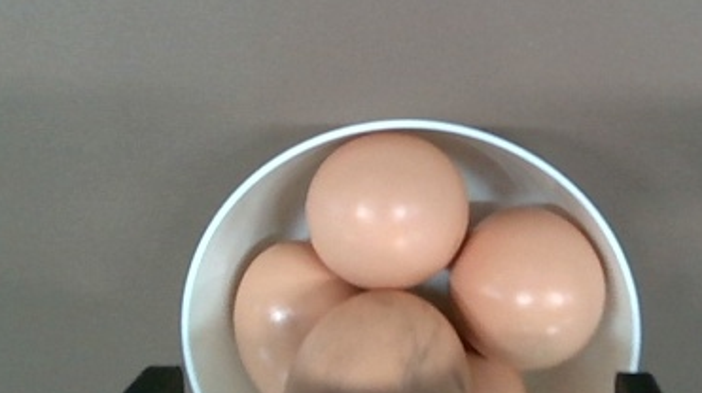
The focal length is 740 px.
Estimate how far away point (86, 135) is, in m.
0.225
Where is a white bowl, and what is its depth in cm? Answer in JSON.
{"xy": [506, 174], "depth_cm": 20.1}
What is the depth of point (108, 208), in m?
0.229
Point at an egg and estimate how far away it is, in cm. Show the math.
Pixel: (386, 203)
Edge pixels: (305, 209), (468, 209)
Apparent size = 468 − 305 = 163 px
Real size ≈ 4.1 cm
Depth = focal length × real size / apparent size = 740 × 4.1 / 163 = 18.6 cm
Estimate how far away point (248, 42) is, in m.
0.218
